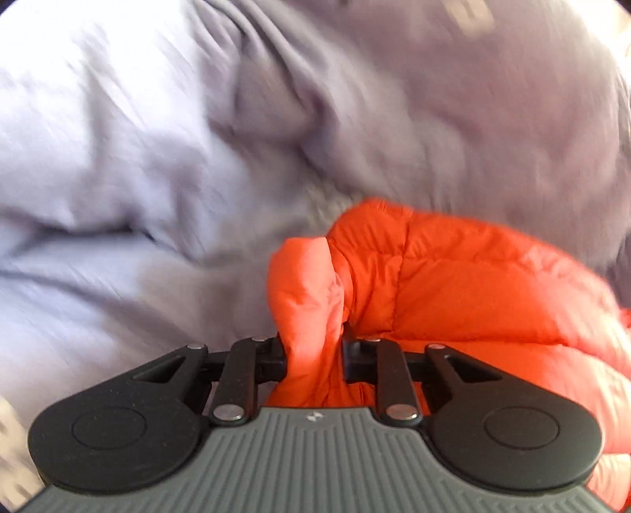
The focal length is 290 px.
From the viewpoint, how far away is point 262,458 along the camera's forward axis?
48 millimetres

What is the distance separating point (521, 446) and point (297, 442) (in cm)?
4.9

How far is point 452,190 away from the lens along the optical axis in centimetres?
27.3

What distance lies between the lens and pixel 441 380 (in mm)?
75

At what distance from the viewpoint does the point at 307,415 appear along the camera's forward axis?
0.06 metres

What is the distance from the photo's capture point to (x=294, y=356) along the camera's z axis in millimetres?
103

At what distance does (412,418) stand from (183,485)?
0.05 metres

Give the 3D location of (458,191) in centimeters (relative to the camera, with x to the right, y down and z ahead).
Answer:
(14.5, -7.7, 27.3)

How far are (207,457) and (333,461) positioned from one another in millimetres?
25

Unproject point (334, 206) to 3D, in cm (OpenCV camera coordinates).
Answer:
(1.6, -5.5, 27.2)

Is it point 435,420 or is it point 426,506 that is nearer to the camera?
point 426,506

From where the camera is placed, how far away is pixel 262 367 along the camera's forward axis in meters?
0.10

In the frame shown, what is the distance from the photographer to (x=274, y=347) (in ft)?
0.35

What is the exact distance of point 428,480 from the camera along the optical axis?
1.60 inches

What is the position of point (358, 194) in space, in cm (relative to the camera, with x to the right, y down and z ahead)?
(3.9, -6.8, 27.4)

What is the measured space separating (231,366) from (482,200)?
0.969ft

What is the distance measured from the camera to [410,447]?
0.164 feet
